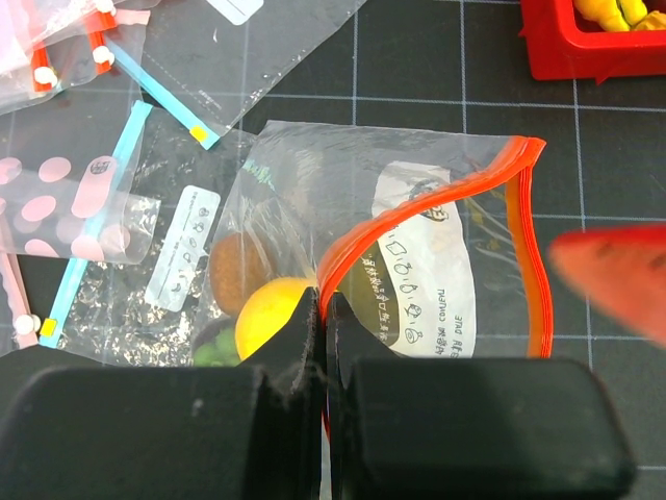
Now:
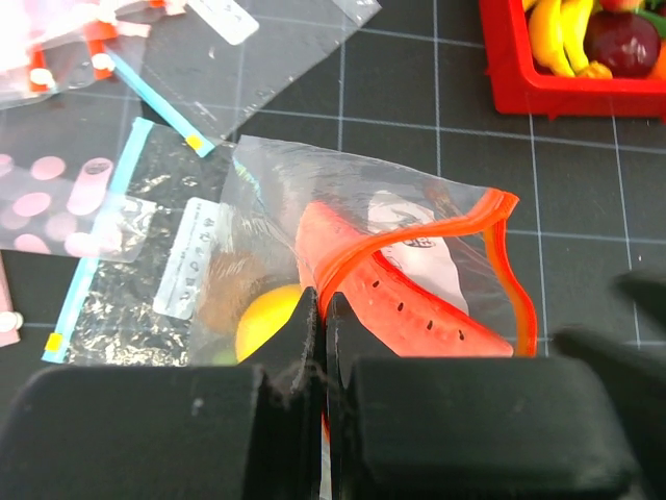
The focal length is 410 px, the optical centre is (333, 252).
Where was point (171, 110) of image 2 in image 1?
[174, 101]
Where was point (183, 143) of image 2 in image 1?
[188, 135]
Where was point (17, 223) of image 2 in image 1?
[26, 227]
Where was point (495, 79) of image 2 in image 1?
[531, 41]
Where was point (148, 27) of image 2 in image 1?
[148, 13]
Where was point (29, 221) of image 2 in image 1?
[38, 225]
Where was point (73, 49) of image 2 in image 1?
[74, 44]
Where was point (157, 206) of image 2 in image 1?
[162, 204]
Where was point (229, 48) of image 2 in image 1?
[233, 29]
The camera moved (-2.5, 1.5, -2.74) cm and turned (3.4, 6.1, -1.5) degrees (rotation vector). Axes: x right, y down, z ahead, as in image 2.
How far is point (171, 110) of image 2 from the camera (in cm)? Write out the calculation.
Same point in image 1: (174, 101)
Lens distortion: small
Corrected for the turn = (174, 101) rotated by (-3.4, -6.1, 1.5) degrees = (129, 117)
Disparity in x = 129 - 171 = -42 px
Pixels from centre = 129 - 333 = -204 px
Depth = (focal length * move right - pixels from centre * move ahead) / disparity = (410 * (-2.5) - (-204) * (-2.74)) / (-42) = (-1025 - 558.96) / (-42) = -1583.96 / (-42) = 37.7 cm
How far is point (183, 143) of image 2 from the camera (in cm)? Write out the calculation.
Same point in image 1: (188, 135)
Lens distortion: small
Corrected for the turn = (188, 135) rotated by (-3.4, -6.1, 1.5) degrees = (142, 152)
Disparity in x = 142 - 183 = -41 px
Pixels from centre = 142 - 333 = -191 px
Depth = (focal length * move right - pixels from centre * move ahead) / disparity = (410 * (-2.5) - (-191) * (-2.74)) / (-41) = (-1025 - 523.34) / (-41) = -1548.34 / (-41) = 37.8 cm
